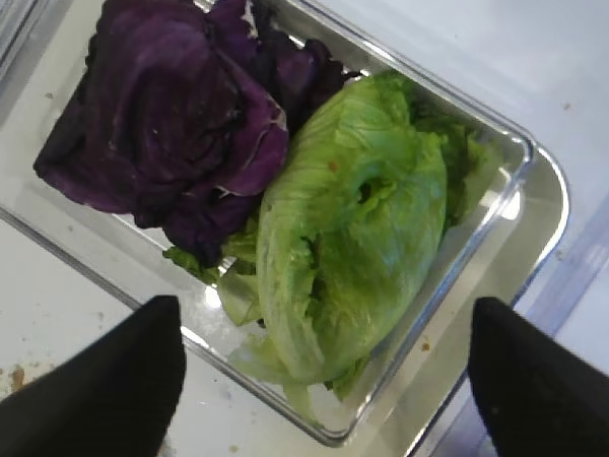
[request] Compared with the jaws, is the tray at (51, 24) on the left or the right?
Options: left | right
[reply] left
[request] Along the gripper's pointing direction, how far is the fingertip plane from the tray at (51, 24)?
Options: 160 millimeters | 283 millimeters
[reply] 160 millimeters
